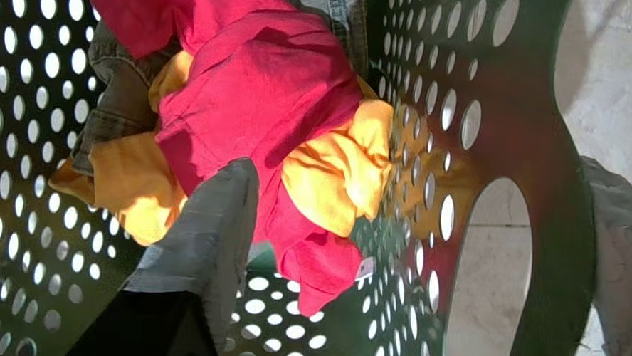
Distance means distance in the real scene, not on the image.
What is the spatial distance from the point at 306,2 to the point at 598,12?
265 mm

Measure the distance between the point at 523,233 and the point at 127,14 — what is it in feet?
1.352

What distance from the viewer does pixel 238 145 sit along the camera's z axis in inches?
11.29

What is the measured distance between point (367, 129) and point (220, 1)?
138mm

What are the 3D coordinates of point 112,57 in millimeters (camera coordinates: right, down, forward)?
(-136, -81, 328)

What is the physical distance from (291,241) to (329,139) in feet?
0.239

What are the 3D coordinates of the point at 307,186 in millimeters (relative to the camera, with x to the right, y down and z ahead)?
(-5, 6, 297)

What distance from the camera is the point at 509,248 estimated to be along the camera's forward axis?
47.7 cm

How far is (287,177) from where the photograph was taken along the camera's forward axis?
29.8 centimetres

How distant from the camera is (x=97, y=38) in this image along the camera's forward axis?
329 mm

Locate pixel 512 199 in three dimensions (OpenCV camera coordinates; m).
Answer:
(0.203, 0.023, 0.457)

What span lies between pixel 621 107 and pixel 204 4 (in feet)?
1.264

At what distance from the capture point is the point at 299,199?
0.300 meters

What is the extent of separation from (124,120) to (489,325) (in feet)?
1.418

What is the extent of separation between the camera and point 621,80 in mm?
406

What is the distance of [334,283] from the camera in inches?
12.60

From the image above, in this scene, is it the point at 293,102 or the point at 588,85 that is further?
the point at 588,85

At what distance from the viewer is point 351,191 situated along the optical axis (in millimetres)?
309

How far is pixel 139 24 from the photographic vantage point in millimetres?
325
